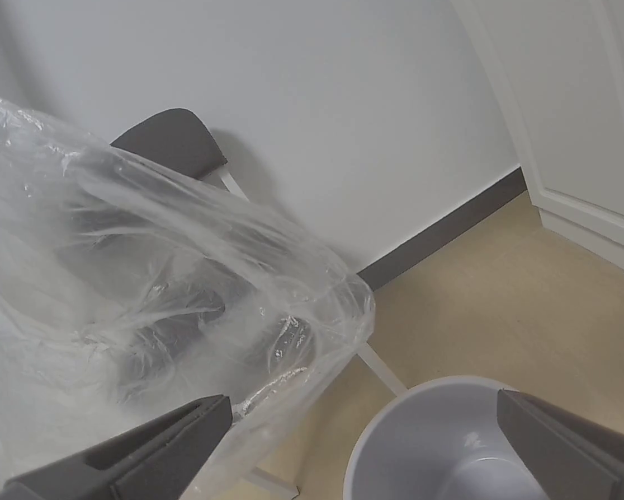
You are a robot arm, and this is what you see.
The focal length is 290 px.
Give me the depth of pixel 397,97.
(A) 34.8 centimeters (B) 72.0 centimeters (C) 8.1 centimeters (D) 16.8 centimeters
(B) 72.0 centimeters
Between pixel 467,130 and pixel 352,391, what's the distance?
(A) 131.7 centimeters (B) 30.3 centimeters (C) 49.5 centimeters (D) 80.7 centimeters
(D) 80.7 centimeters
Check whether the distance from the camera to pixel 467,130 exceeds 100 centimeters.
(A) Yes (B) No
(B) No
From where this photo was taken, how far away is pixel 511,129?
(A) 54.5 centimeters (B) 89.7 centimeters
(A) 54.5 centimeters
